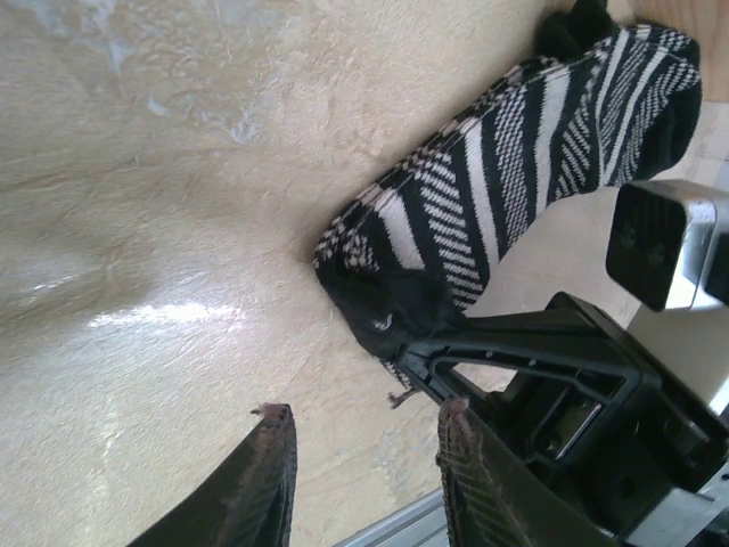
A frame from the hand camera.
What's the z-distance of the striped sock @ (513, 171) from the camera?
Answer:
Roughly 185 mm.
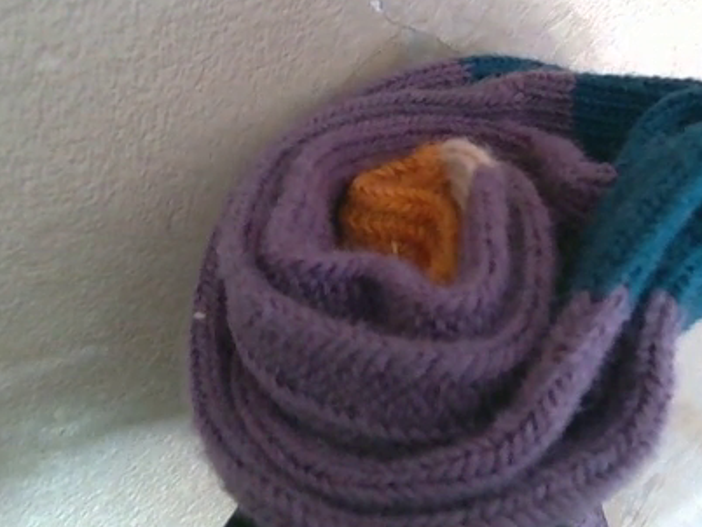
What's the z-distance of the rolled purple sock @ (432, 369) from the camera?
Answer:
Roughly 61 mm.
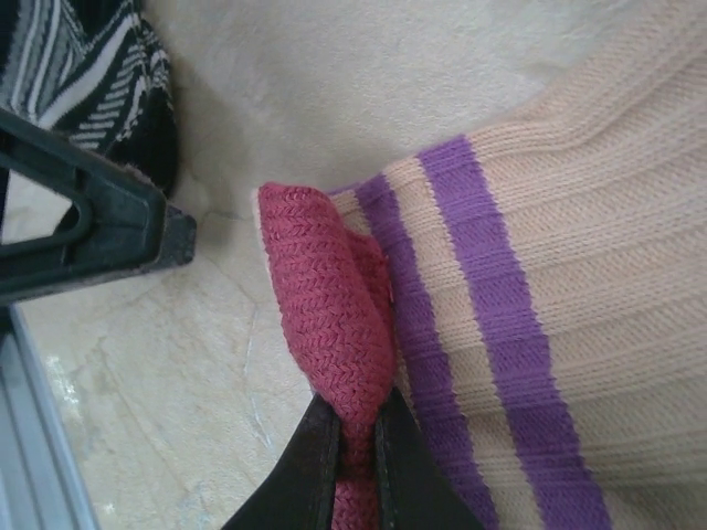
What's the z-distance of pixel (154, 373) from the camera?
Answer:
Roughly 170 mm.
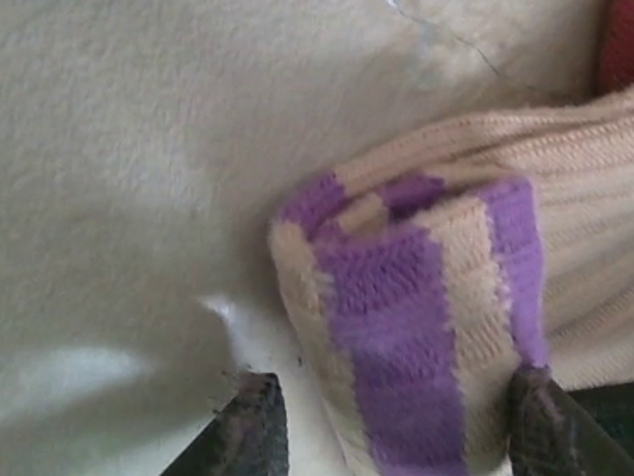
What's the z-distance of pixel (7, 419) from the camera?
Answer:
Roughly 87 mm.
